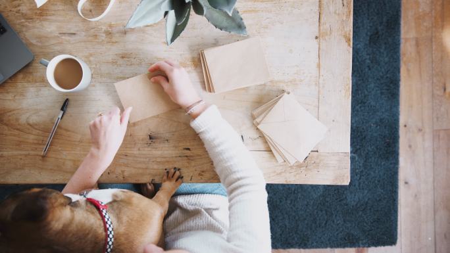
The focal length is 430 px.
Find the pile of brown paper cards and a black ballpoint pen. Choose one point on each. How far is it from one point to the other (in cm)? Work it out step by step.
Pile of brown paper cards: at (288, 128), depth ≈ 98.0 cm
Black ballpoint pen: at (55, 127), depth ≈ 99.0 cm
Difference in the image plane ≈ 54.1 cm
Depth difference = 99.0 - 98.0 = 1.0 cm
Straight-line distance = √(difference in the image plane² + depth difference²) = √(54.1² + 1.0²) = 54.1 cm
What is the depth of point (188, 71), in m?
0.995
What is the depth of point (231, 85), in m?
0.972
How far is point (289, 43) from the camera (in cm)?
98.2
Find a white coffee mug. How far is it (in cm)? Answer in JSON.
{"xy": [52, 73], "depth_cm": 95.2}
